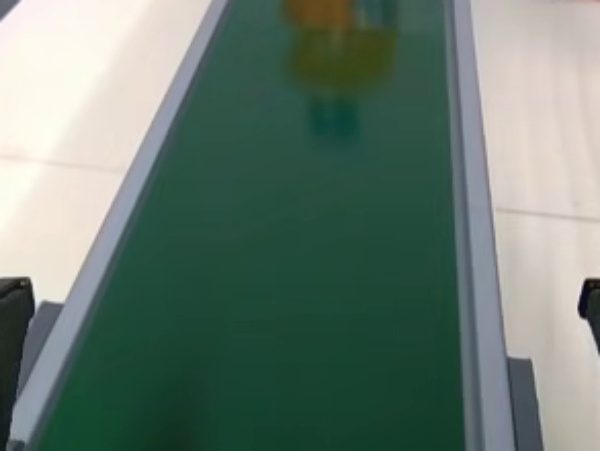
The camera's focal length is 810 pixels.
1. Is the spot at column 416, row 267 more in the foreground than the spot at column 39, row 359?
nope
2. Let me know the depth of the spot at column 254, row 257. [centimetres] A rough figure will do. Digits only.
19
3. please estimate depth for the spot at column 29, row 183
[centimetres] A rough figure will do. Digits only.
34
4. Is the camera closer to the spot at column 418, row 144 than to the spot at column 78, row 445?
nope
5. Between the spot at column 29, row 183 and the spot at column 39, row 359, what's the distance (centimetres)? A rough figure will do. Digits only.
20
